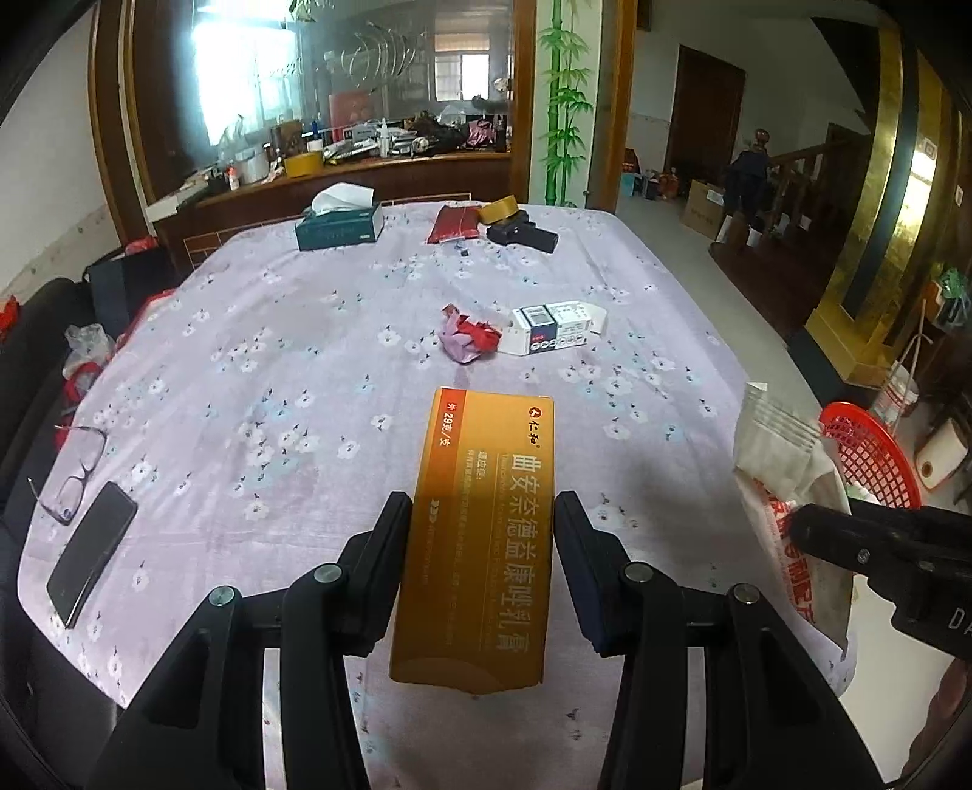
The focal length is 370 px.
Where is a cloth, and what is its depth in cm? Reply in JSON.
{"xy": [265, 404], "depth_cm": 32.0}
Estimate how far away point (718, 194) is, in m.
2.427
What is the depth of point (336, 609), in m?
0.066
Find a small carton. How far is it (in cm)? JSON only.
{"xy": [562, 324], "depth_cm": 35.0}
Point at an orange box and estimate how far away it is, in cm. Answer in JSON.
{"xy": [471, 621], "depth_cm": 9.1}
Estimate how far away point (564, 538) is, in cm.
9.9
